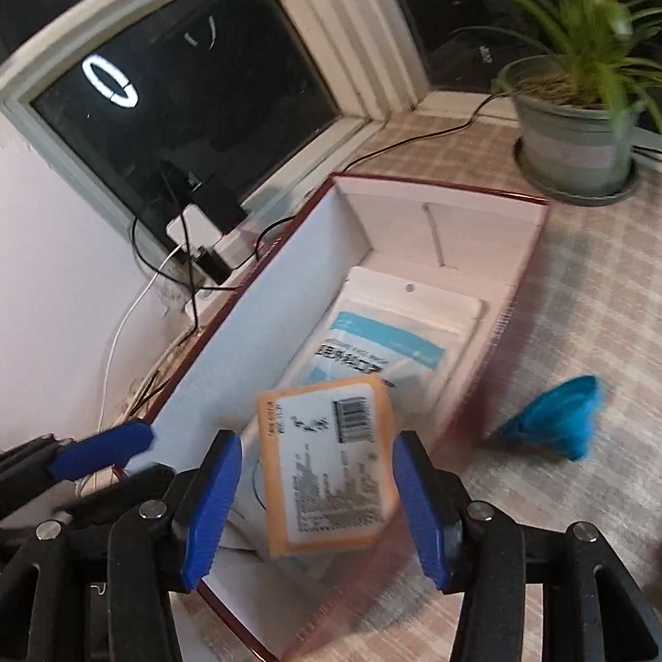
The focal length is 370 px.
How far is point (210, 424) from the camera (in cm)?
29.5
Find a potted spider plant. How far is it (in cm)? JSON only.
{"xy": [581, 94], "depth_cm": 22.5}
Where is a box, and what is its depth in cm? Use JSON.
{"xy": [464, 240], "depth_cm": 27.2}
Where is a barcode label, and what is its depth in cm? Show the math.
Location: (351, 412)
Edges: (350, 397), (355, 441)
Size in the image = sqrt((355 - 350)^2 + (441 - 397)^2) = 44 px
Real size ≈ 2.7 cm
Distance from the camera = focal length * real size / size in the image = 370 * 2.7 / 44 = 22.7 cm
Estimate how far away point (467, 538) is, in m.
0.07
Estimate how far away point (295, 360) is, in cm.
34.0
